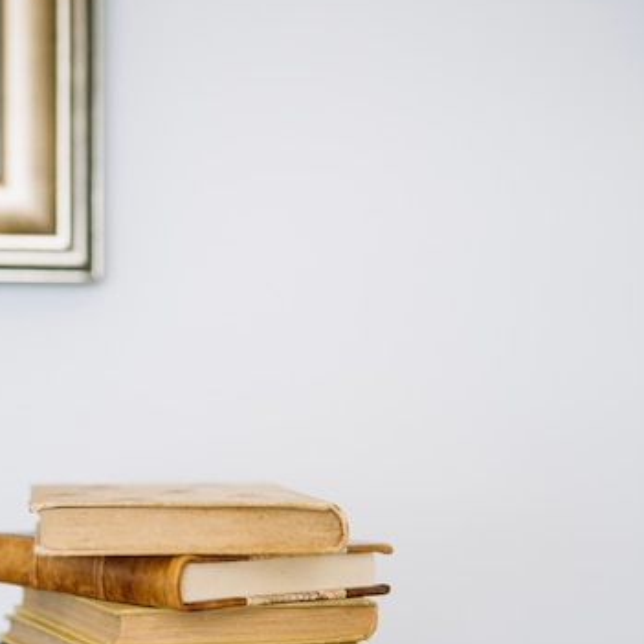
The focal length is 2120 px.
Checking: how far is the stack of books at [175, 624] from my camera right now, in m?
approx. 0.961 metres

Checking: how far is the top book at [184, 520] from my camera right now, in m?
approx. 0.946 metres

